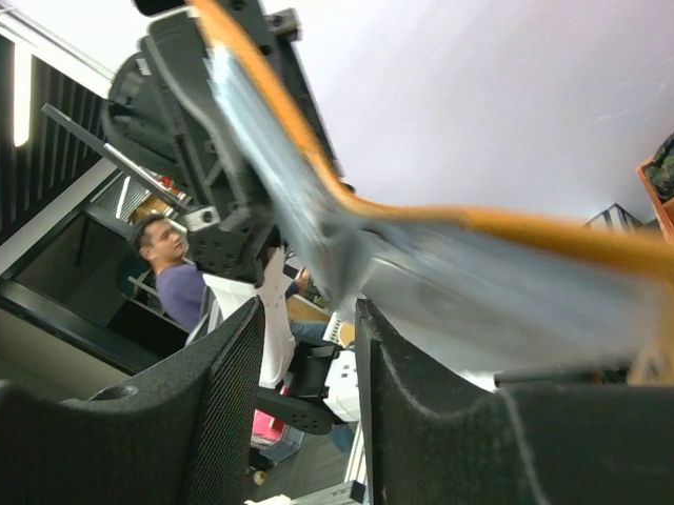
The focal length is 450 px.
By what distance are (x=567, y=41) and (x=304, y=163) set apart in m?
0.511

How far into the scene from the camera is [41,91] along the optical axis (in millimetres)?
3135

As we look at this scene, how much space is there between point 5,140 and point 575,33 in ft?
11.959

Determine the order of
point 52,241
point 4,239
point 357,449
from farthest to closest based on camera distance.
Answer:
point 52,241
point 4,239
point 357,449

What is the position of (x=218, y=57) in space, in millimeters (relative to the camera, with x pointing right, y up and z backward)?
(-33, 54, -123)

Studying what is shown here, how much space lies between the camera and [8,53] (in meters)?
2.657

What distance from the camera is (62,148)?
3784 millimetres

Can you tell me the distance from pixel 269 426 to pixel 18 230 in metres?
2.650

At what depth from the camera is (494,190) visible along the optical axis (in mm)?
647

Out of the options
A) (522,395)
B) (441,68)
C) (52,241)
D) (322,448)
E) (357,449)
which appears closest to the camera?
(522,395)

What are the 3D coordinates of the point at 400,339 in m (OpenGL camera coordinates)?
(0.015, -0.020, -0.106)

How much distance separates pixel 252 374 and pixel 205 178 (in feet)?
0.388

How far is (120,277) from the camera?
4.323 metres

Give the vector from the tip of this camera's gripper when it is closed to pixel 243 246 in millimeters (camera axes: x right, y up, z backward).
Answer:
(-60, 23, -184)

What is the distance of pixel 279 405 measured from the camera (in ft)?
1.572

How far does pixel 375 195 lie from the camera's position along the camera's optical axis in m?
0.707

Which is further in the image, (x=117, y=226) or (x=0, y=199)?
(x=117, y=226)

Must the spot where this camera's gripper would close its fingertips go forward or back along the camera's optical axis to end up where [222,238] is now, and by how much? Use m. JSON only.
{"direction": "forward", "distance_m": 0.179}

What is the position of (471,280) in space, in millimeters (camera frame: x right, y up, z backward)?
(32, -7, -108)

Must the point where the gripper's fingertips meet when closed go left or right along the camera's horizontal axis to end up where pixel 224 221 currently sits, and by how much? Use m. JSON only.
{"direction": "left", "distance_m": 0.044}

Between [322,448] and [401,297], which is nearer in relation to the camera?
[401,297]

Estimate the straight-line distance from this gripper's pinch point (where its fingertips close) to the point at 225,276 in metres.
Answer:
0.226

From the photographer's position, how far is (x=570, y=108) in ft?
1.790

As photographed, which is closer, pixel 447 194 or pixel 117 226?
pixel 447 194

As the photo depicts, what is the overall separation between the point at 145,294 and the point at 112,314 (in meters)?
0.373

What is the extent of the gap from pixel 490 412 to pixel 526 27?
0.568 m

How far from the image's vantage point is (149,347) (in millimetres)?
4113
